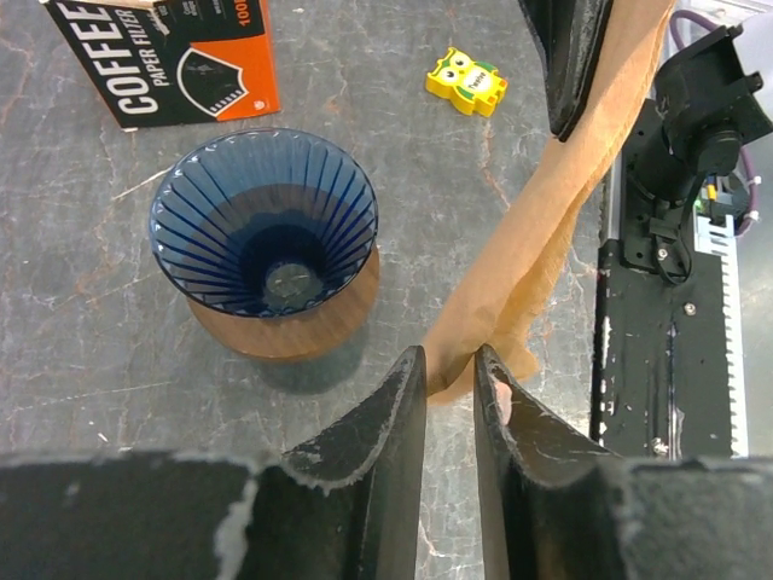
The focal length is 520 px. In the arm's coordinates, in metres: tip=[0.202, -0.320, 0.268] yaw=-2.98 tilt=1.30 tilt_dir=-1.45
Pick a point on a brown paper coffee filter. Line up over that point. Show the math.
Brown paper coffee filter: at (501, 293)
Where the gripper would land: (448, 356)
Gap right in the image ≈ 0.013 m
Gap up in the image ≈ 0.014 m
Image right, in the arm's axes = (cos(yaw), sin(yaw)) = (cos(-2.98), sin(-2.98)) = (-0.987, -0.161)
Image up, in the arm's axes = (-sin(yaw), cos(yaw)) = (0.161, -0.987)
Move = gap right × image right + gap up × image up = 0.013 × (-0.987, -0.161) + 0.014 × (0.161, -0.987) = (-0.011, -0.016) m
Goal = tip + move = (0.202, -0.320) + (-0.011, -0.016) = (0.191, -0.336) m
Length of the move = √((-0.011)² + (-0.016)²) = 0.019 m
Lined up before the move (within 0.02 m)? 0.019 < 0.02, so yes
